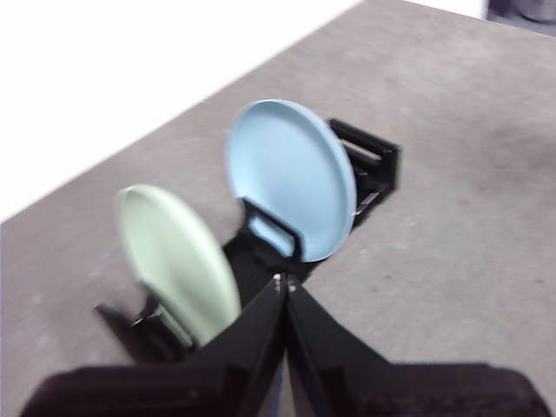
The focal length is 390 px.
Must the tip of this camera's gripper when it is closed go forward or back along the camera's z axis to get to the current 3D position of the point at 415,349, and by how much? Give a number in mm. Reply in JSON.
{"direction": "forward", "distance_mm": 287}

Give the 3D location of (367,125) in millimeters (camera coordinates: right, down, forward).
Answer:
(140, -140, 663)

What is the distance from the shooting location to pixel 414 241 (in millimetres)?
507

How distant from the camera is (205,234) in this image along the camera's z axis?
33.7 cm

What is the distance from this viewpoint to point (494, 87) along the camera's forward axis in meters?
0.672

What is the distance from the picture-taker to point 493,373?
5.5 centimetres

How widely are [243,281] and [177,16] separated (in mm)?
480

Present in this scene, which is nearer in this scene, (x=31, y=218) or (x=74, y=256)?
(x=74, y=256)

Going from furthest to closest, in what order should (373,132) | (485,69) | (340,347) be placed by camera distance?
1. (485,69)
2. (373,132)
3. (340,347)

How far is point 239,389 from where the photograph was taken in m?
0.064

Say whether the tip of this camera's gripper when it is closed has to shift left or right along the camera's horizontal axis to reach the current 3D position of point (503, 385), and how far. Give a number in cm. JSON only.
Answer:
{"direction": "right", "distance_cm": 2.9}

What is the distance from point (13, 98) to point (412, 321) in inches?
25.00

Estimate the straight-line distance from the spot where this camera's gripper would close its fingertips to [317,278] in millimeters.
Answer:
374

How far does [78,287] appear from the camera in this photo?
0.553 m

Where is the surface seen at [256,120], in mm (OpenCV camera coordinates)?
(-34, -107, 474)

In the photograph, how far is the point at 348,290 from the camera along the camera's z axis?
1.575 feet

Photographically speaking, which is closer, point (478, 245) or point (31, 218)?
point (478, 245)

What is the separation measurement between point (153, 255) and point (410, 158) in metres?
0.393

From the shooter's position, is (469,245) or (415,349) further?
(469,245)

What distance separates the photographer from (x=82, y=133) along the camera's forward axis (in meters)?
0.683

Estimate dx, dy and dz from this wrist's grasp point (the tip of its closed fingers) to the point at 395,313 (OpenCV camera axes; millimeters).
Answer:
(126, 92, 317)

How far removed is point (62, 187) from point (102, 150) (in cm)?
9.3

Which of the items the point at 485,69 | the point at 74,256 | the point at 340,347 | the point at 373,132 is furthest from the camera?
the point at 485,69

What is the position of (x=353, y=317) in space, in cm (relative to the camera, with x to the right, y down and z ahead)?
(7.9, 12.5, 45.6)

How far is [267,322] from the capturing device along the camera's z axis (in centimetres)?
9.6

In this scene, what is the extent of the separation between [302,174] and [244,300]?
17.0 centimetres

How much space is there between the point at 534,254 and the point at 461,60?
0.428m
